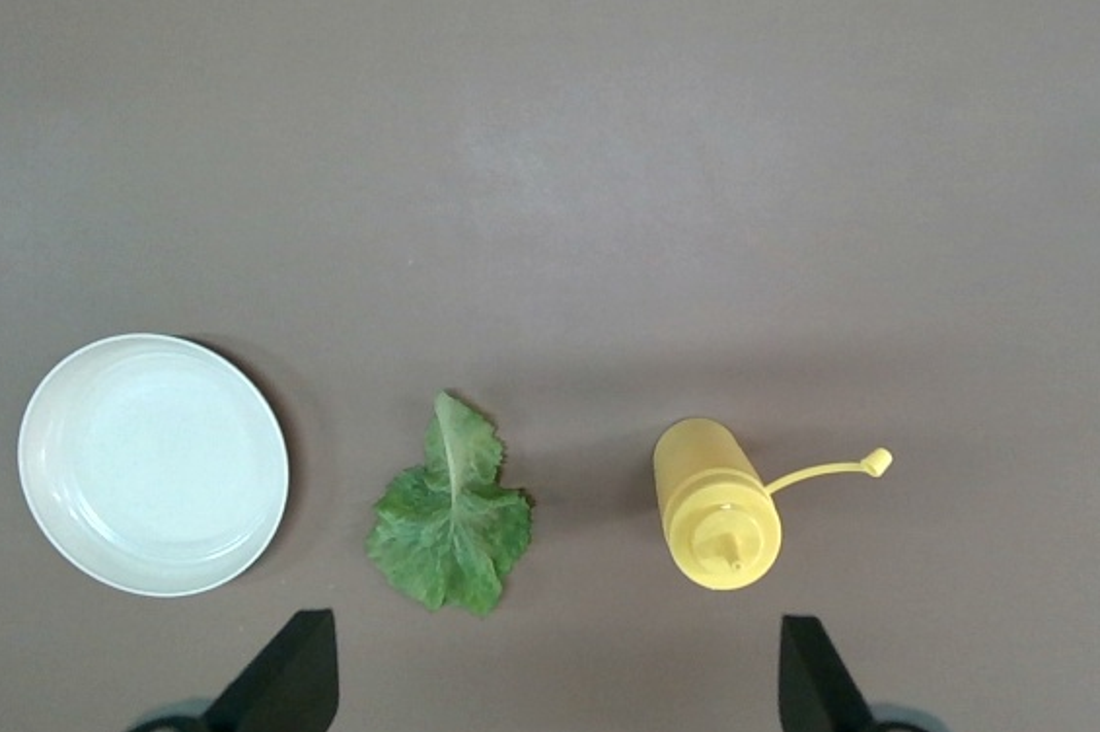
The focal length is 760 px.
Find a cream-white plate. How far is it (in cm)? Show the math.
Position in the image: (150, 442)
Endpoints: (20, 465), (287, 465)
Size in the image = 287 − 20 = 267 px
Real size ≈ 19.9 cm
Distance = focal length × real size / size in the image = 760 × 19.9 / 267 = 56.6 cm
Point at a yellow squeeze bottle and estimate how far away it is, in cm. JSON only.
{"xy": [721, 520], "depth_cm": 39.8}
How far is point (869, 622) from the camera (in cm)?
58.7
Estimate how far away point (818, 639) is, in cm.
13.5
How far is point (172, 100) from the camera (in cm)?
53.7
